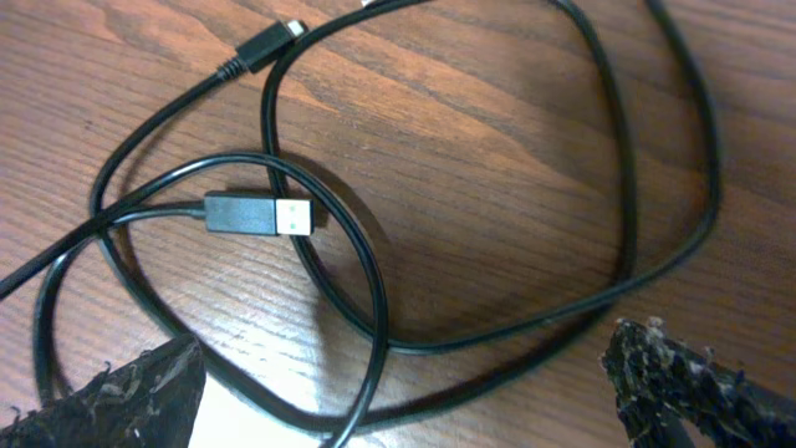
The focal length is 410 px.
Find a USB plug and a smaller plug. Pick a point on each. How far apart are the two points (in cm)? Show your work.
USB plug: pixel (255, 214), depth ≈ 13.8 cm
Smaller plug: pixel (261, 47), depth ≈ 15.2 cm
Offset across the image ≈ 6.4 cm
Depth offset = 15.2 - 13.8 = 1.4 cm
Distance = √(offset across the image² + depth offset²) = √(6.4² + 1.4²) = 6.6 cm
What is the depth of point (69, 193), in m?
0.154
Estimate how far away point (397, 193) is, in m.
0.148
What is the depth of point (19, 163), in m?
0.157
